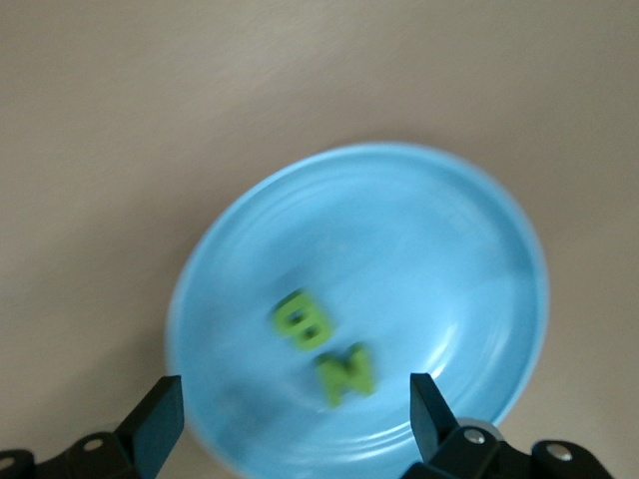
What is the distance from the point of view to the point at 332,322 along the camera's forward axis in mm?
217

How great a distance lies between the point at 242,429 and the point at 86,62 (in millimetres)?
196

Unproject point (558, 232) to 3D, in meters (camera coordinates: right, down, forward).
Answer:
(0.142, -0.005, 0.230)

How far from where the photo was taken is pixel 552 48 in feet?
0.665

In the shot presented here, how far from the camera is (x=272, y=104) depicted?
0.186 meters

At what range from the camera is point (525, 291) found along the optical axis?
0.696 feet

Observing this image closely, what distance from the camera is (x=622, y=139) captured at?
223 mm

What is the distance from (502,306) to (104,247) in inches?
8.51

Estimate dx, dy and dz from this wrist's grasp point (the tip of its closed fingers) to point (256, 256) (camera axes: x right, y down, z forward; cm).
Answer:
(-2.3, -5.2, 3.5)

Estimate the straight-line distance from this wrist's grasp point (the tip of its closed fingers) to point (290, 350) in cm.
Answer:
5.3

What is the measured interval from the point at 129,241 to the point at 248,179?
66 mm

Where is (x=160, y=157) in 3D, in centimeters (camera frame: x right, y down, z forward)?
(-7.7, -4.0, 18.3)

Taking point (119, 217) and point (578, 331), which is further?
point (578, 331)

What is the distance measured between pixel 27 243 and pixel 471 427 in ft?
0.662

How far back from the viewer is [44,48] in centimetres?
16.4

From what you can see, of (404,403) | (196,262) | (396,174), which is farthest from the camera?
(404,403)

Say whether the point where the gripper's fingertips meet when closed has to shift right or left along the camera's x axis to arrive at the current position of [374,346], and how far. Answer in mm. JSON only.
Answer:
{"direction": "right", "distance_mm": 42}

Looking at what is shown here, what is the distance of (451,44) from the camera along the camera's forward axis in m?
0.193

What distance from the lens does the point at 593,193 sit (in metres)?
0.228

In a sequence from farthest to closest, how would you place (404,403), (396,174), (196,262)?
(404,403)
(396,174)
(196,262)

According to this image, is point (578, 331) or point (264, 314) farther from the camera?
point (578, 331)

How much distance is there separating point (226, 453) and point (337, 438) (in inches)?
2.68

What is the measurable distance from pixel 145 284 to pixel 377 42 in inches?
6.58

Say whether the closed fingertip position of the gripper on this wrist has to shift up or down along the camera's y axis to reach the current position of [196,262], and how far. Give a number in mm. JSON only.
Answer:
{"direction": "up", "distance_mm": 50}

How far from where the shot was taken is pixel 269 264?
202mm

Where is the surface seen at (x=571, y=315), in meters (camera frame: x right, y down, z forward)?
(0.161, 0.048, 0.247)

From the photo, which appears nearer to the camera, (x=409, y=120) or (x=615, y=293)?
(x=409, y=120)
